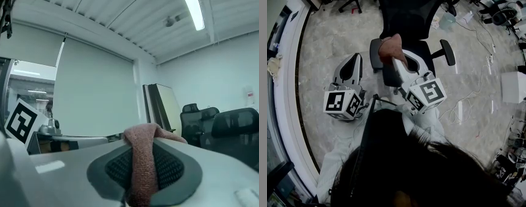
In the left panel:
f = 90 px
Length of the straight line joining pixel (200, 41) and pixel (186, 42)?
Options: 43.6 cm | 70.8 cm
43.6 cm
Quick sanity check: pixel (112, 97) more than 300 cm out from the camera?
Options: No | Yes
No
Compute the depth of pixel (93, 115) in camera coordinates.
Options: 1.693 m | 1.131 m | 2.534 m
1.693 m
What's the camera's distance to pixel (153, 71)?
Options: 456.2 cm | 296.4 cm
296.4 cm
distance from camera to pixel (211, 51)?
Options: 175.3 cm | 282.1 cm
175.3 cm
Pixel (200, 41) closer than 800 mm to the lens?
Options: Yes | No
No
